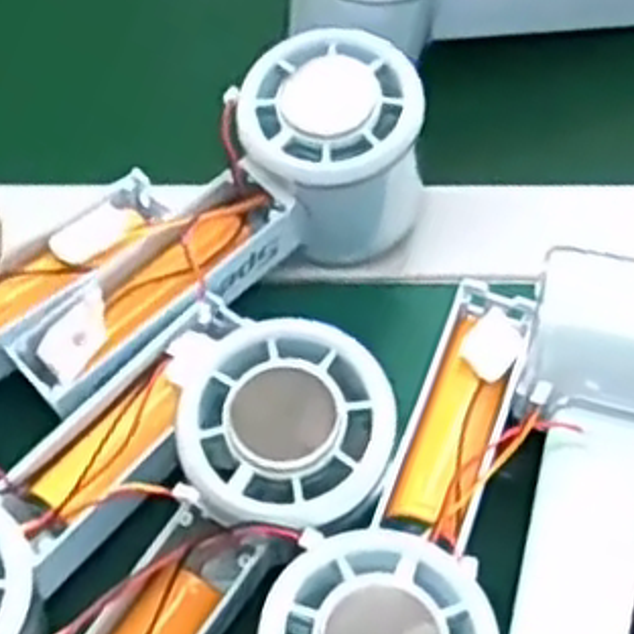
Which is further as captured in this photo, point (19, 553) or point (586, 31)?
point (586, 31)

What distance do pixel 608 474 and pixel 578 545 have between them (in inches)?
0.85

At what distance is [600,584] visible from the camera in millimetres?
331

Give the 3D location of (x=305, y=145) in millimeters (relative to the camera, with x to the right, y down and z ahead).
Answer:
(-3, -53, 372)

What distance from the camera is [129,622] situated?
327 millimetres

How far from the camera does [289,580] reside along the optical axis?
302 millimetres

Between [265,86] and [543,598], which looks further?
[265,86]

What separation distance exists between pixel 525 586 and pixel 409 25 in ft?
0.68

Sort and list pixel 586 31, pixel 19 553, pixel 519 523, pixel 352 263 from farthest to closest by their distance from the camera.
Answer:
pixel 586 31
pixel 352 263
pixel 519 523
pixel 19 553

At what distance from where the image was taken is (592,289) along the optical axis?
351 mm

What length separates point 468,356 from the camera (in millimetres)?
365

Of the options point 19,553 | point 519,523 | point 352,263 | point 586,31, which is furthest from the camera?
point 586,31

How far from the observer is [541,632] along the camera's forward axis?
1.085 feet

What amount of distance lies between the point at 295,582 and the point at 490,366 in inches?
3.82

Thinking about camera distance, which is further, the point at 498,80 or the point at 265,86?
the point at 498,80

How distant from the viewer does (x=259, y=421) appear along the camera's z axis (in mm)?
321

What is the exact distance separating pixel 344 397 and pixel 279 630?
65 millimetres

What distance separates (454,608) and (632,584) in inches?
2.25

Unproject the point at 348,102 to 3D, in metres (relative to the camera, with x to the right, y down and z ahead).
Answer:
(0.010, -0.067, 0.378)

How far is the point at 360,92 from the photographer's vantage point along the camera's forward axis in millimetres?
379

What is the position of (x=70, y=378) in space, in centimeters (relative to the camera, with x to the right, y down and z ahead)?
(-7.4, 1.8, 36.5)

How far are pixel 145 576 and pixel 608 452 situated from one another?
133 millimetres

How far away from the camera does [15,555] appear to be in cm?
30.8
